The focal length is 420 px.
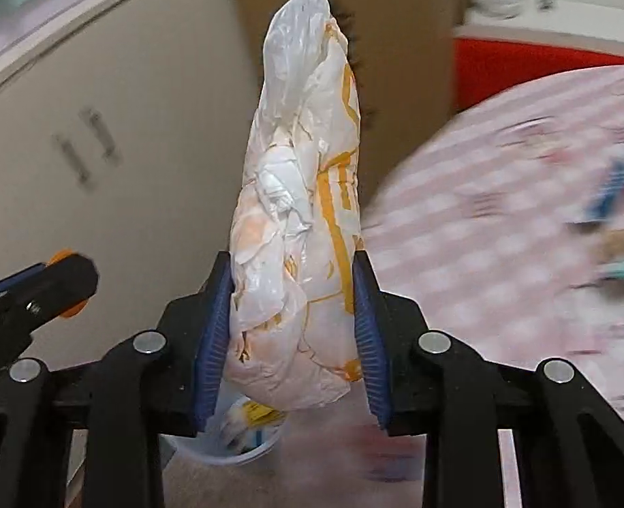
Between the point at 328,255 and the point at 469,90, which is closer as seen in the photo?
the point at 328,255

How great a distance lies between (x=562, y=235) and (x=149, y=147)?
0.716 meters

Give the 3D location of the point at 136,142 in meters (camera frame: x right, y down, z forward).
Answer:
(-0.322, -0.193, 0.702)

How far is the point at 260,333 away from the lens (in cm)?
10.3

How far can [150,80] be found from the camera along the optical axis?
2.242ft

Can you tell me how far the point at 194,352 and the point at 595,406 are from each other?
0.259 ft

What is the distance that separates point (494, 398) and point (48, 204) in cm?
67.4

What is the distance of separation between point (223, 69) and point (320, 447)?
2.850 feet

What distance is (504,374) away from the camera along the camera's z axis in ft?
0.254

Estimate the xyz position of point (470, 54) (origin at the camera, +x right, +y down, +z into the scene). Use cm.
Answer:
(46.1, -54.2, 103.4)

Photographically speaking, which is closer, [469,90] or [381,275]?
[381,275]

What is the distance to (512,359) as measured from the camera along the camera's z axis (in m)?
0.179

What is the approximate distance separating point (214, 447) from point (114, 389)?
0.829 m

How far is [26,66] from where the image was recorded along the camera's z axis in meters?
0.456

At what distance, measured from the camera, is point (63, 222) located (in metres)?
0.605

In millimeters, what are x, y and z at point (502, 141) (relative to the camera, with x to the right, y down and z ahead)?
(133, -72, 263)

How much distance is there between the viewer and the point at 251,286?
10.1 centimetres

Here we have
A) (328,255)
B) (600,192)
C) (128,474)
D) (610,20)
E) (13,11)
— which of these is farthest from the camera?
(610,20)

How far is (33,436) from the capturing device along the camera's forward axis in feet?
0.177

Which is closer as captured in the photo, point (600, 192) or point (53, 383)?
point (53, 383)

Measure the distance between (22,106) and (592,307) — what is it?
2.202 feet

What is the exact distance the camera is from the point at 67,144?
570mm

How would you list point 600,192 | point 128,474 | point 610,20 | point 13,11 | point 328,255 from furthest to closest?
point 610,20 > point 13,11 > point 600,192 > point 328,255 > point 128,474
